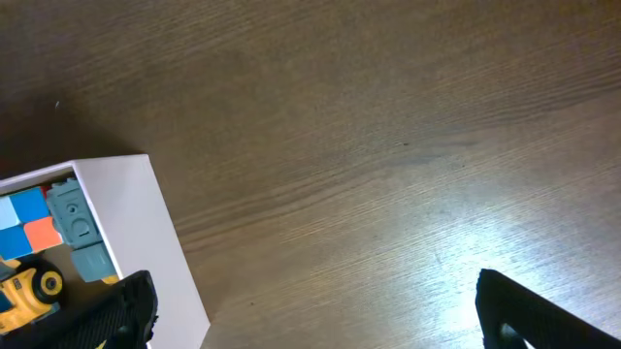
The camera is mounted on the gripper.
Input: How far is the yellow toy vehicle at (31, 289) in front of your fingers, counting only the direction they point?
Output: 13.2 cm
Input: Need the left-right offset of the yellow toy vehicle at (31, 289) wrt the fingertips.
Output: left by 24.2 cm
